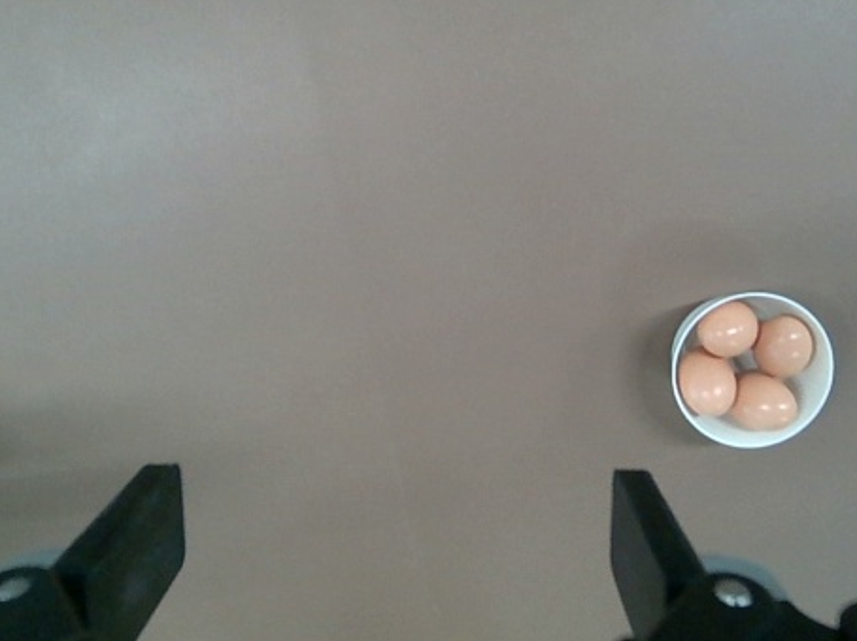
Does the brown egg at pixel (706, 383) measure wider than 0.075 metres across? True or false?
false
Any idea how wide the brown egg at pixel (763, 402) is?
Probably around 0.042 metres.
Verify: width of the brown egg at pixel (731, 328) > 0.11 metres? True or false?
false
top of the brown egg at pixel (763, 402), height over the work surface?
Its top is 0.057 metres up.
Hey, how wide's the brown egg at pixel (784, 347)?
About 0.045 metres, judging by the image.
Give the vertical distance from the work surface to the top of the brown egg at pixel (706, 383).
Its top is 0.057 metres up.
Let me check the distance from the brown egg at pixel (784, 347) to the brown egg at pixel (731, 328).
~0.043 metres
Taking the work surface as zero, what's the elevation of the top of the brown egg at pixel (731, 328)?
It reaches 0.050 metres.
